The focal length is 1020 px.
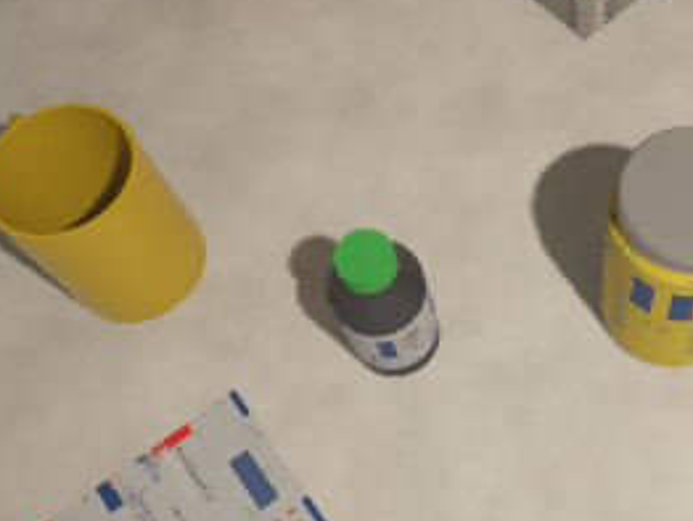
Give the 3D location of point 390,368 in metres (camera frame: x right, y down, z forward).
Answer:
(0.026, 0.061, 0.584)

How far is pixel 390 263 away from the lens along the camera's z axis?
50.5 cm

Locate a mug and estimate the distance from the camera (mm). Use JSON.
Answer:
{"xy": [78, 183], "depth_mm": 639}

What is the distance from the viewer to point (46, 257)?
56.7 cm

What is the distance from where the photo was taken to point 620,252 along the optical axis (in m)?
0.480

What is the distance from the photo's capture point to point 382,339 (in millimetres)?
543

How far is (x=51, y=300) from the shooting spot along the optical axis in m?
0.663

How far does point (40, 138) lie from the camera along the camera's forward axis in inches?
23.45

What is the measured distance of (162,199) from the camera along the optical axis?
58.8cm

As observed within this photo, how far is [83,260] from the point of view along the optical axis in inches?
22.34
